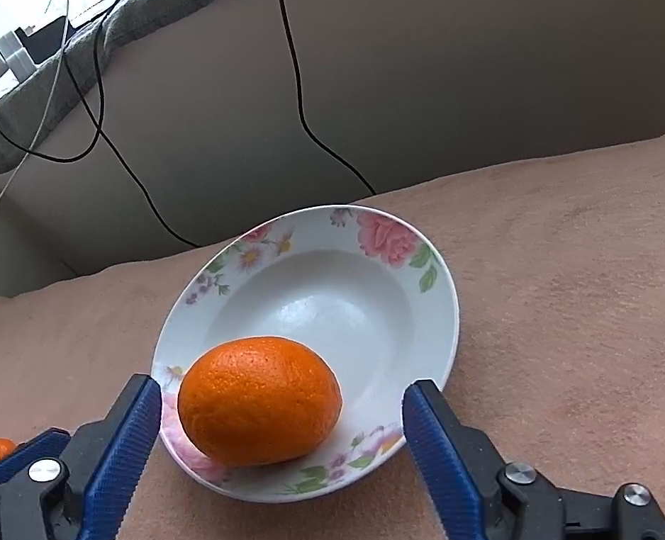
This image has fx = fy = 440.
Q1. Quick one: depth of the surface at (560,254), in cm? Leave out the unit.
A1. 23.0

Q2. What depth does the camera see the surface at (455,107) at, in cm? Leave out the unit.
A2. 39.8

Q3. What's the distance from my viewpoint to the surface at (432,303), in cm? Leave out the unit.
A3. 21.5

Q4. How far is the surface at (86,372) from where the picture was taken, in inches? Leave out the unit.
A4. 12.4

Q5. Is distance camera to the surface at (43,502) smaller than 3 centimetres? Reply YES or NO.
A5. NO

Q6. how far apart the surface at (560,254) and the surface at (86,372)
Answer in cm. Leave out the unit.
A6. 36.0

